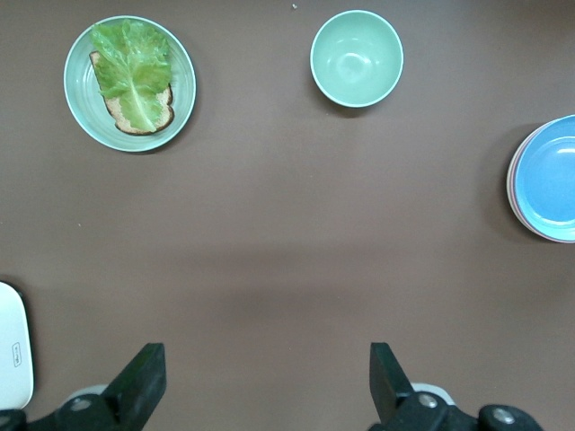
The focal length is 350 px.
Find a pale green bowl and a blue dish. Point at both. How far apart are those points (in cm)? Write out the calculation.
Pale green bowl: pixel (356, 58), depth ≈ 53.6 cm
Blue dish: pixel (550, 174), depth ≈ 56.0 cm
Difference in the image plane ≈ 36.5 cm
Depth difference = 56.0 − 53.6 = 2.4 cm
Total distance = √(difference in the image plane² + depth difference²) = √(36.5² + 2.4²) = 36.6 cm
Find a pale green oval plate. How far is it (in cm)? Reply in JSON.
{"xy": [185, 85], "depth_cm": 54.1}
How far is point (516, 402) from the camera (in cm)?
61.9
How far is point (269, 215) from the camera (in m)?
0.572
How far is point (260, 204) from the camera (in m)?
0.570
